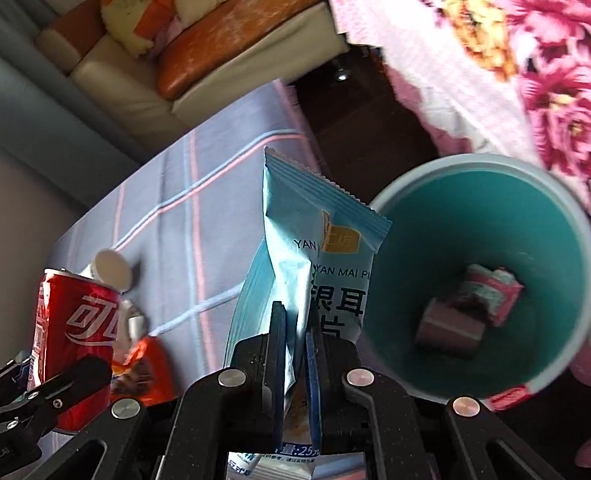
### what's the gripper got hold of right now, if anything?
it's holding a light blue, shiny packet with writing on it.

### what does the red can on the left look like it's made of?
it looks like it's made of metal, probably aluminium.

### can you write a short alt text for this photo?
a black robot gripper holds up a shiny packet between a checked cloth and an open round bin.

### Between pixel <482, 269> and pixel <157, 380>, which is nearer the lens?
pixel <157, 380>

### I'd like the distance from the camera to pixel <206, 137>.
45.1 cm

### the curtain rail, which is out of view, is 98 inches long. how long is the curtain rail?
the curtain rail is 98 inches long.

